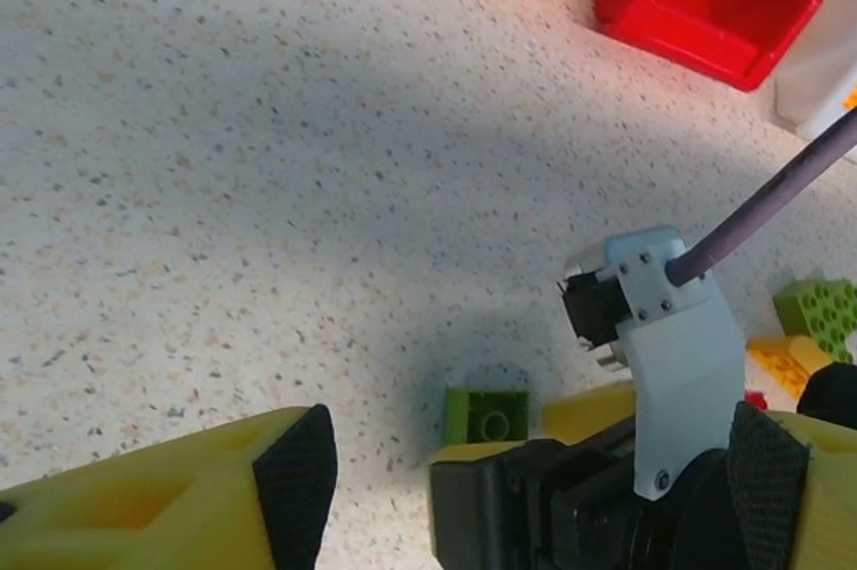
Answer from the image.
Which side border of the image, left or right, has more space between it and the red container at (730,35)?
Left
If I add a logo on one half, which half keeps it off the red container at (730,35), right or left?
Left
